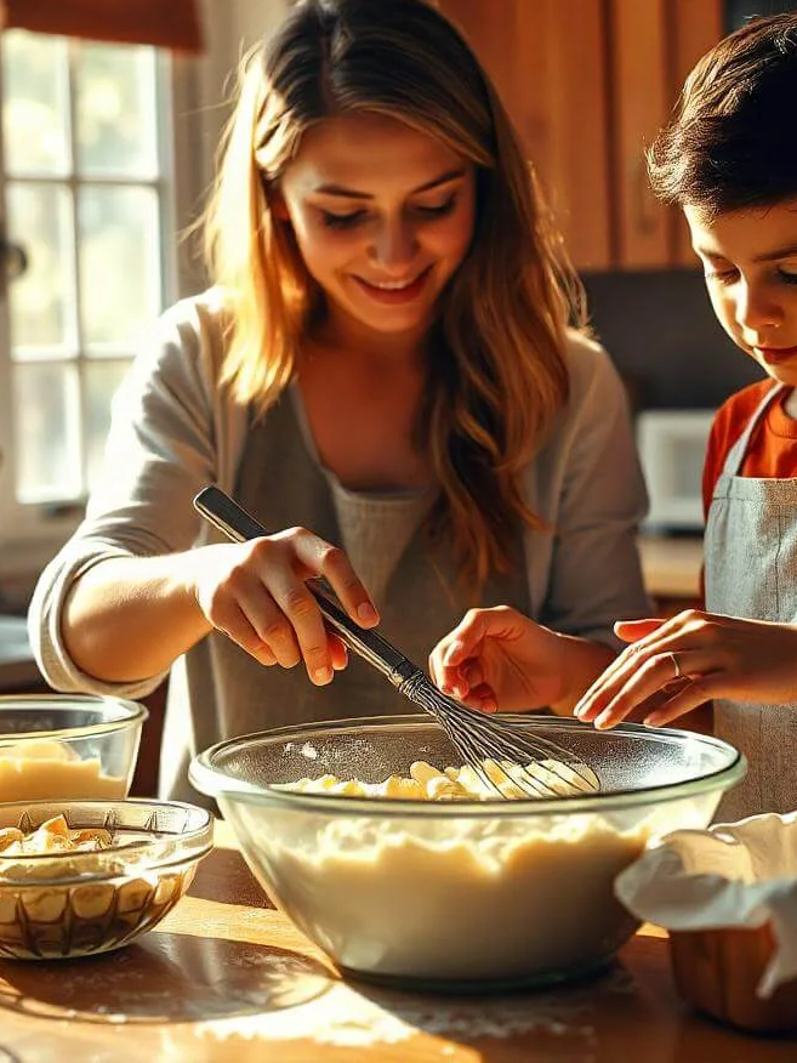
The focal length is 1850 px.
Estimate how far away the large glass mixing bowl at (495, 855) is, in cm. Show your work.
Edges: (192, 762), (744, 776)
Actual size ≈ 29.4 cm
Apparent size = √((744 - 192)² + (776 - 762)²) = 552 px
Depth = focal length × actual size / apparent size = 1850 × 29.4 / 552 = 98.5 cm
